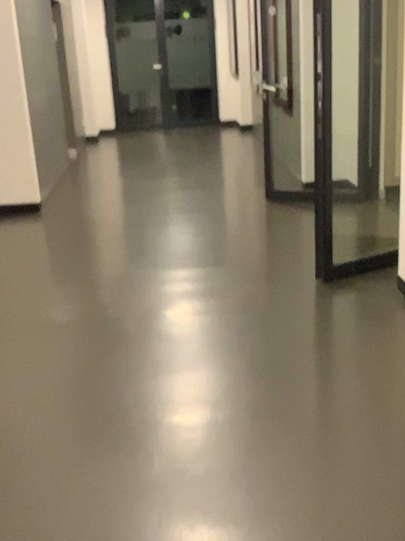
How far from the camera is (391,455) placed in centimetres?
301

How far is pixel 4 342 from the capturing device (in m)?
4.42

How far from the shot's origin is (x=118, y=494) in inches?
112

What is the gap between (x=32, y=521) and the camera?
272 cm

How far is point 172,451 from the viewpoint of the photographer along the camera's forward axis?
314cm

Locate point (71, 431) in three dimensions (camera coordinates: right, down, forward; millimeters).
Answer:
(-533, 656, 3354)

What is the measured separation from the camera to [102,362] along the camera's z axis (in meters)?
4.07

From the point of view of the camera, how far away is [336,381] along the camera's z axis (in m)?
3.67

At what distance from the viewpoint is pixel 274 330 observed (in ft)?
14.2

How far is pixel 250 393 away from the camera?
3.61 meters
